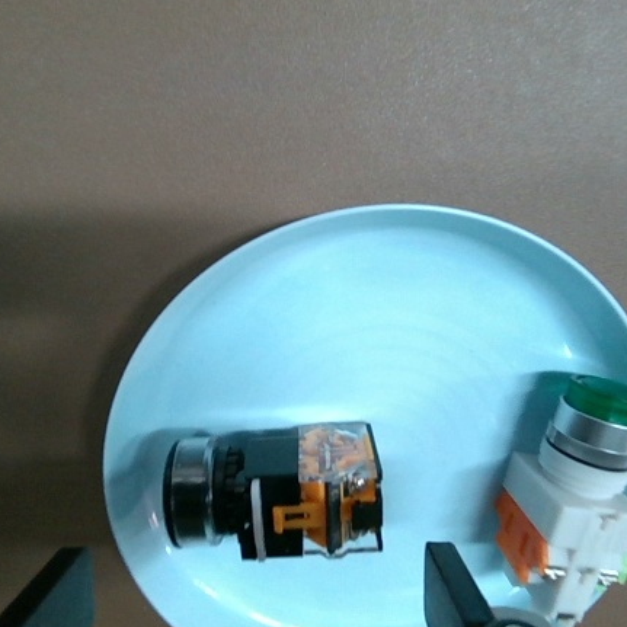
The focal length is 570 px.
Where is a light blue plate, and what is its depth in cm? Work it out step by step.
Location: (432, 323)
Endpoints: (145, 594), (593, 278)
Span in the image = sqrt((593 - 145)^2 + (594 - 278)^2) = 548 px
Physical span ≈ 18.1 cm
Depth = focal length * physical span / span in the image = 570 * 18.1 / 548 = 18.8 cm
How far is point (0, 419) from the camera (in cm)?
19.3
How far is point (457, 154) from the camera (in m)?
0.171
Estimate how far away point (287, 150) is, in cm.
16.9
